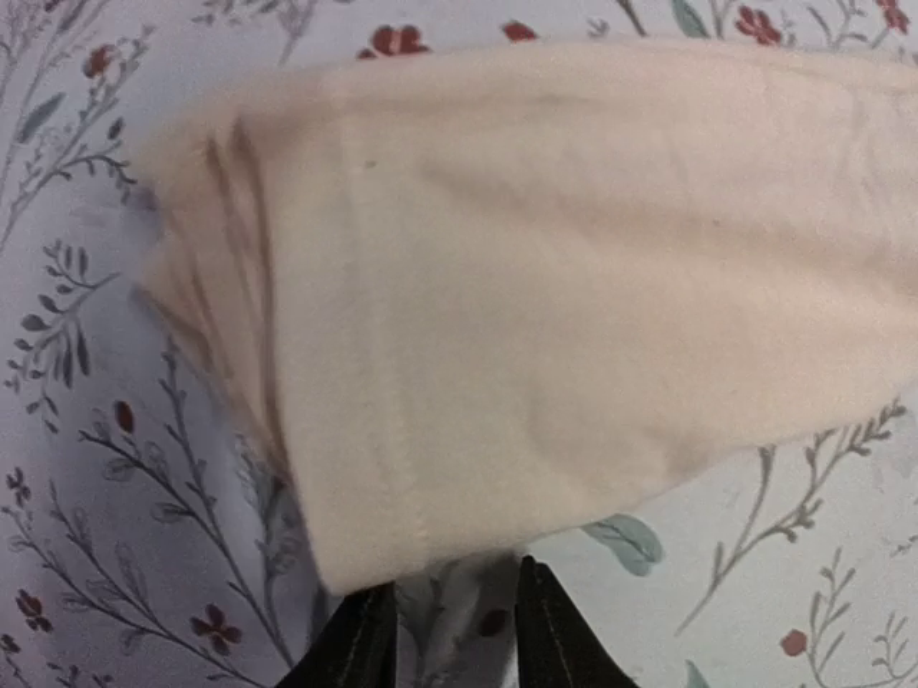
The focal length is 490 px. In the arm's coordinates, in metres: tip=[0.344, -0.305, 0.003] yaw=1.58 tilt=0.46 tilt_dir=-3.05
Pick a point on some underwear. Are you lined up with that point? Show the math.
Underwear: pixel (574, 287)
Spot straight below the gripper: (456, 581)
Error right in the image ≈ 0.023 m
Error up in the image ≈ 0.062 m
Image right, in the arm's axes = (cos(yaw), sin(yaw)) = (cos(1.58), sin(1.58)) = (-0.009, 1.000)
Image up, in the arm's axes = (-sin(yaw), cos(yaw)) = (-1.000, -0.009)
Move = error right × image right + error up × image up = 0.023 × (-0.009, 1.000) + 0.062 × (-1.000, -0.009) = (-0.062, 0.022) m
Goal = tip + move = (0.344, -0.305) + (-0.062, 0.022) = (0.282, -0.283) m
Distance to move = √((-0.062)² + 0.022²) = 0.066 m
Lined up (within 0.02 m)? 0.066 ≥ 0.02, so no
